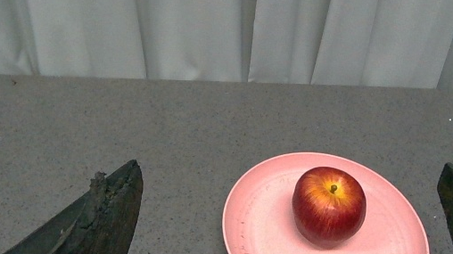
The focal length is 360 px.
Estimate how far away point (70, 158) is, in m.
0.498
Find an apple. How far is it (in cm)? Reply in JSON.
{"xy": [329, 199], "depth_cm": 36.4}
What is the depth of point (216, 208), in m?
0.438
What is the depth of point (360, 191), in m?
0.377
